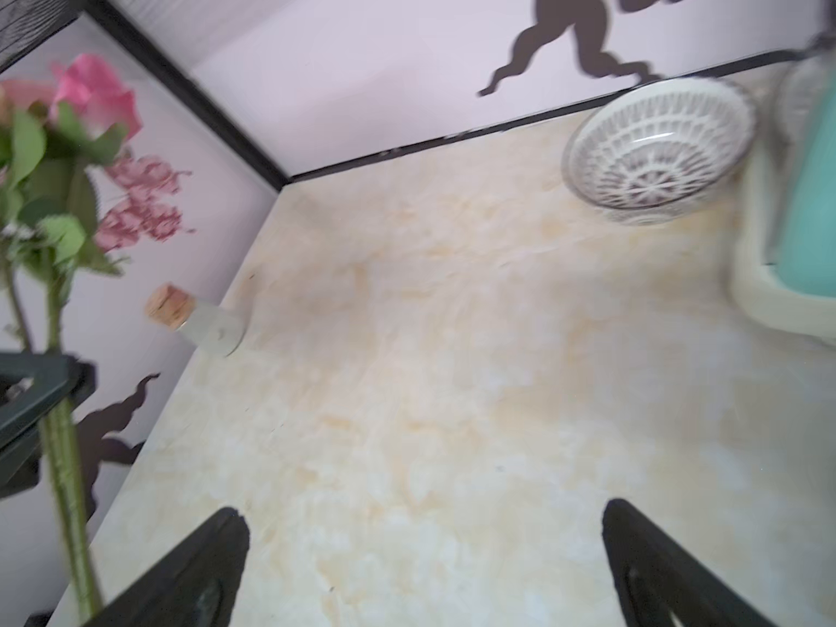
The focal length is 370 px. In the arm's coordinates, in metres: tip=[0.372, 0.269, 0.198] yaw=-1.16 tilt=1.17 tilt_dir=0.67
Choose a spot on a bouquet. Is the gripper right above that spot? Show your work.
Bouquet: pixel (15, 135)
Where the gripper would land: (581, 574)
Offset right in the image: about -0.223 m
Offset up in the image: about 0.197 m
Image right, in the arm's axes = (cos(yaw), sin(yaw)) = (cos(-1.16), sin(-1.16)) = (0.399, -0.917)
Image up, in the arm's axes = (-sin(yaw), cos(yaw)) = (0.917, 0.399)
Move = offset right * image right + offset up * image up = -0.223 * (0.399, -0.917) + 0.197 * (0.917, 0.399) = (0.092, 0.283) m
New position = tip + move = (0.372, 0.269) + (0.092, 0.283) = (0.464, 0.552) m
Distance to move = sqrt(0.092^2 + 0.283^2) = 0.298 m
Lined up (within 0.02 m)? 0.298 >= 0.02, so no
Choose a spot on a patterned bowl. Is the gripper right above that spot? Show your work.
Patterned bowl: pixel (657, 149)
Where the gripper would land: (581, 574)
Offset right in the image: about 0.131 m
Offset up in the image: about 0.268 m
Image right, in the arm's axes = (cos(yaw), sin(yaw)) = (cos(-1.16), sin(-1.16)) = (0.399, -0.917)
Image up, in the arm's axes = (-sin(yaw), cos(yaw)) = (0.917, 0.399)
Move = offset right * image right + offset up * image up = 0.131 * (0.399, -0.917) + 0.268 * (0.917, 0.399) = (0.298, -0.013) m
New position = tip + move = (0.372, 0.269) + (0.298, -0.013) = (0.670, 0.256) m
Distance to move = sqrt(0.298^2 + (-0.013)^2) = 0.298 m
Lined up (within 0.02 m)? 0.298 >= 0.02, so no
